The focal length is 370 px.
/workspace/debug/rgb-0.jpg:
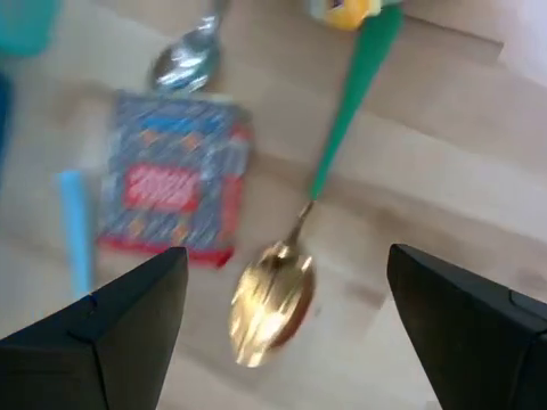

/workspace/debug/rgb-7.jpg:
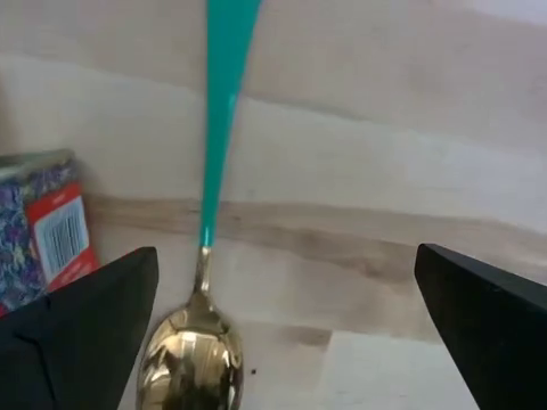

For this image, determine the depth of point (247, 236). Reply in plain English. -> Point (247, 236) is at a depth of 14.6 cm.
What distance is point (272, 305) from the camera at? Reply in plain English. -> Point (272, 305) lies at roughly 15.5 cm from the camera.
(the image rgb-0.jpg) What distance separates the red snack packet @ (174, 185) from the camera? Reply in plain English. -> Along the camera's viewing axis, the red snack packet @ (174, 185) is 17.8 cm out.
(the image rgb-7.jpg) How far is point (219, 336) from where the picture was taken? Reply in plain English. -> From the lens, point (219, 336) is about 14.5 cm away.
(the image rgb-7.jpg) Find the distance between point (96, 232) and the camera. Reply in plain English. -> Point (96, 232) has a depth from the camera of 14.0 cm.
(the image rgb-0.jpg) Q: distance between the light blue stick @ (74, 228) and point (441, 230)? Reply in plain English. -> From the light blue stick @ (74, 228) to point (441, 230) it is 21.4 cm.
